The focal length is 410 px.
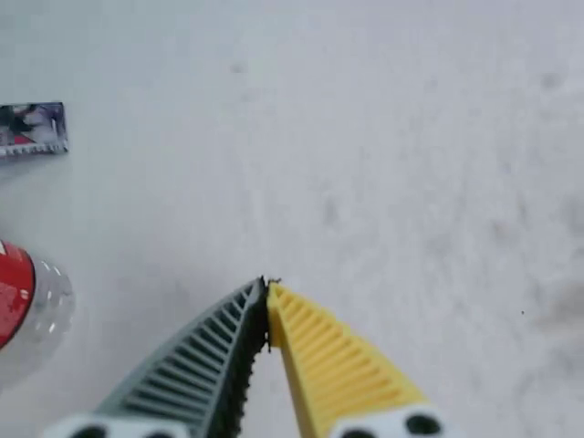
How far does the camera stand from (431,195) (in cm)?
22.3

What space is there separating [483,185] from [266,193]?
4.68 inches

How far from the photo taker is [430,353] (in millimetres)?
191

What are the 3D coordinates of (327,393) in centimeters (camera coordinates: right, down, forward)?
(0.7, 3.8, 8.8)

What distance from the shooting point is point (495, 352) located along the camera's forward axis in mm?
186

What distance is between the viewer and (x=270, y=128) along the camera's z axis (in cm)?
26.4

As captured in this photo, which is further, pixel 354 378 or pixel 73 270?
pixel 73 270

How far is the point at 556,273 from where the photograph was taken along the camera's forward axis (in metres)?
0.19

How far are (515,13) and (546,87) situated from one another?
2.41 inches

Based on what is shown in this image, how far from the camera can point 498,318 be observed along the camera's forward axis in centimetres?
19.1

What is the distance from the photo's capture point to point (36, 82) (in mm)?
326

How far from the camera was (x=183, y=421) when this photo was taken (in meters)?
0.08

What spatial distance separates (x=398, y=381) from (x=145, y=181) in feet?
0.72

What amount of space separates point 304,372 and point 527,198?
0.565 ft

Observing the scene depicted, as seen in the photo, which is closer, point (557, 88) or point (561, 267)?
point (561, 267)

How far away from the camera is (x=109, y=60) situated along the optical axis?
1.050ft

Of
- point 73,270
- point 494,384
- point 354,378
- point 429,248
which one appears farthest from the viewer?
point 73,270

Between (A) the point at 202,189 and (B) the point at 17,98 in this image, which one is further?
(B) the point at 17,98

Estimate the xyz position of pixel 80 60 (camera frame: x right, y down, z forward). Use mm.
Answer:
(-168, -124, 327)

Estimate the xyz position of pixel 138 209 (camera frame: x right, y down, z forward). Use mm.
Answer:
(-96, -5, 257)

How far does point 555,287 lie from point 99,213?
0.26 metres

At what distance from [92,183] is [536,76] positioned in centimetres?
28.2

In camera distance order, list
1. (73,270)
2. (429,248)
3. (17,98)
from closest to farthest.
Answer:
(429,248) < (73,270) < (17,98)
